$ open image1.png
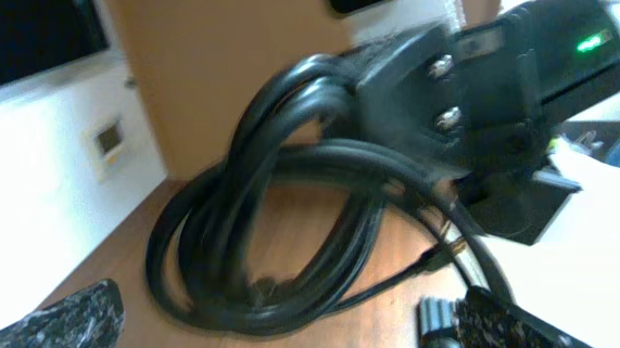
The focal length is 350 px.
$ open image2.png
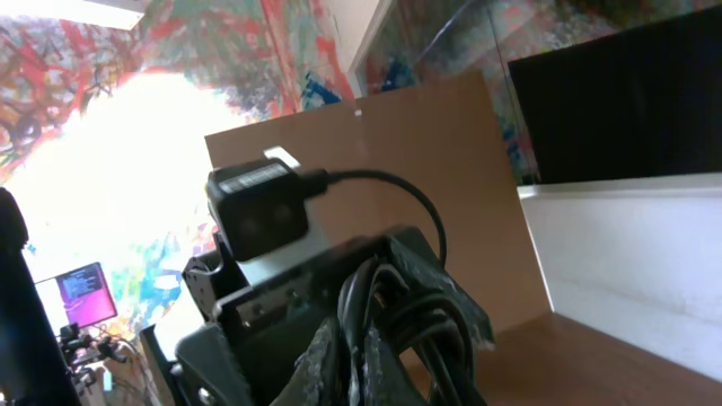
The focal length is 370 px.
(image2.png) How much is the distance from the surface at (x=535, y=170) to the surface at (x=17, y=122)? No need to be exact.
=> about 286 centimeters
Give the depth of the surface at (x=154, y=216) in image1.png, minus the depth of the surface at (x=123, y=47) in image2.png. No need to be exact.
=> -139 centimeters
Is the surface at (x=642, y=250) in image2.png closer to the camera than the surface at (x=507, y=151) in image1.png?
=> no
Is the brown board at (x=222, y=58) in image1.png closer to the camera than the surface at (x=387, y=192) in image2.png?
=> yes
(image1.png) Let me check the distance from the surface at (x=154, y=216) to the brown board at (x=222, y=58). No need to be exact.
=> about 46 centimeters
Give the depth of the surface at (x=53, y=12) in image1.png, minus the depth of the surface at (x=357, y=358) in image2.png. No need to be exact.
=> 67 centimeters
